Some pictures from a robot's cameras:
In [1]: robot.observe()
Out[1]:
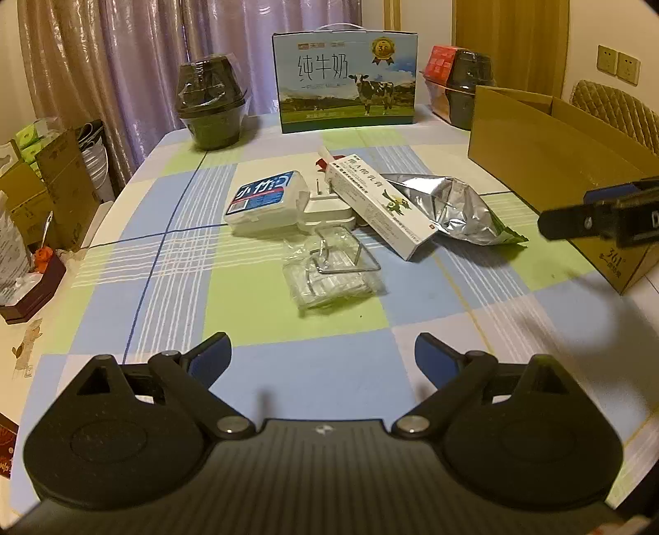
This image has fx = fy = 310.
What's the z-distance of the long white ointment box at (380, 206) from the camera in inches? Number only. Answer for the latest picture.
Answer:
11.1
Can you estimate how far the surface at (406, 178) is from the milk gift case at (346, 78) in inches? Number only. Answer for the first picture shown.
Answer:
12.2
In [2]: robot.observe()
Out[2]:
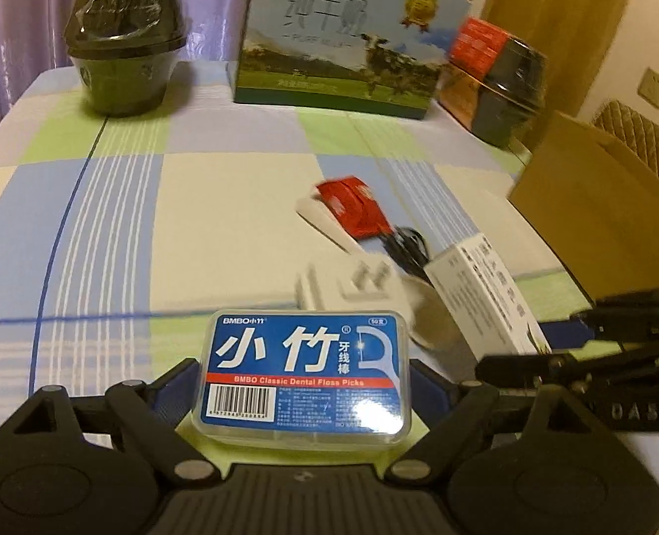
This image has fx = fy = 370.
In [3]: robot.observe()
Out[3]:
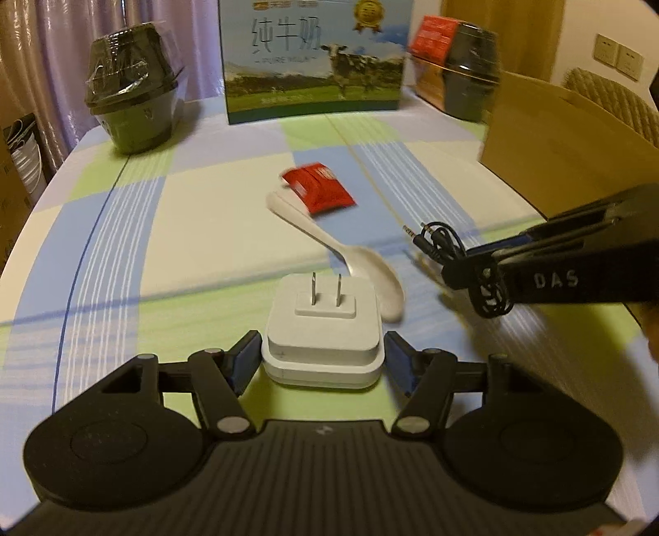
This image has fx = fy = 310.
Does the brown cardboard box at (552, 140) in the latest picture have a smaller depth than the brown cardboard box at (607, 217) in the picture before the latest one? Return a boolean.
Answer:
true
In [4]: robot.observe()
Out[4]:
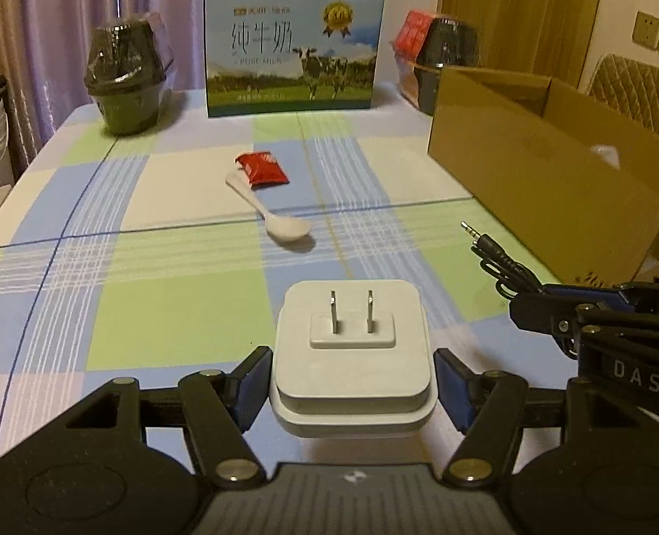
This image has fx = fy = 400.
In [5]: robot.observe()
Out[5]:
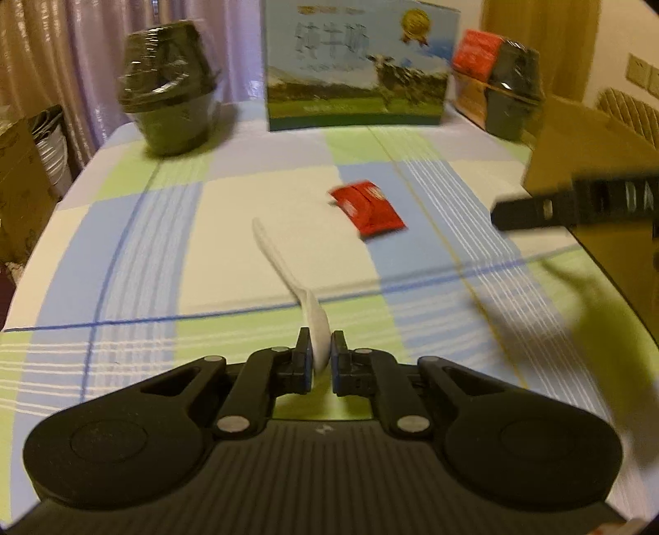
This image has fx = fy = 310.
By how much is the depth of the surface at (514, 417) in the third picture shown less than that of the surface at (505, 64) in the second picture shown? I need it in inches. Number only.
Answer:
14.9
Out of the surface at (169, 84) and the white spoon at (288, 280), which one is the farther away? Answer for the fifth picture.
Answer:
surface at (169, 84)
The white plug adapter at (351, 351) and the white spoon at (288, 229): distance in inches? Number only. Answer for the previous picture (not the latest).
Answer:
9.5
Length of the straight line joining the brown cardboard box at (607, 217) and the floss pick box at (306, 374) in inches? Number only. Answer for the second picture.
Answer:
13.4
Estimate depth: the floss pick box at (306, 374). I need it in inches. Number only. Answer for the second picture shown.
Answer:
5.2
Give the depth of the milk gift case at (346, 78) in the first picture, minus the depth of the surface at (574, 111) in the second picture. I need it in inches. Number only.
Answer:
-13.2
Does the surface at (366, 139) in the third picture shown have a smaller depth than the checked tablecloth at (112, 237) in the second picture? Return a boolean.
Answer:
false
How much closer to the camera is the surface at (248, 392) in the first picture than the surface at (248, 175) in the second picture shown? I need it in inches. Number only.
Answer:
4.4
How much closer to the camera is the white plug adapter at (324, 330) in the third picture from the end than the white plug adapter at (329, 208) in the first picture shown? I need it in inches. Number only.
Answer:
6.8
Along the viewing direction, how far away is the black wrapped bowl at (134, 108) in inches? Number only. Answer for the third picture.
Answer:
11.0
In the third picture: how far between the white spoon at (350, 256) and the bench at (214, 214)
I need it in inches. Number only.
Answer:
4.9
